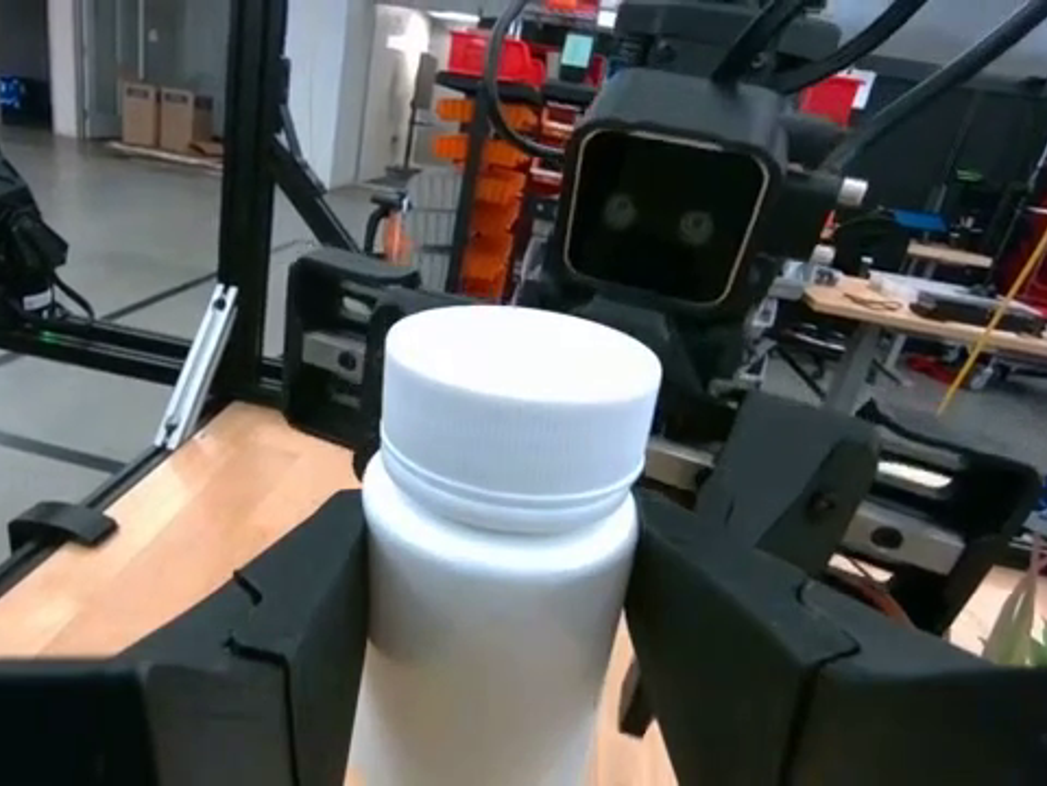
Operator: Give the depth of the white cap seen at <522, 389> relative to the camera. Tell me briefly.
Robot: Maybe 78 millimeters.
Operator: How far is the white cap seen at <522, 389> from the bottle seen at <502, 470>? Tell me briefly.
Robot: Around 9 millimeters, point to point.
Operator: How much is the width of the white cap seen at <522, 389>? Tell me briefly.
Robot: Somewhere near 32 millimeters.
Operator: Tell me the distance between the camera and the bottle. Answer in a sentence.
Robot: The depth is 80 millimeters.
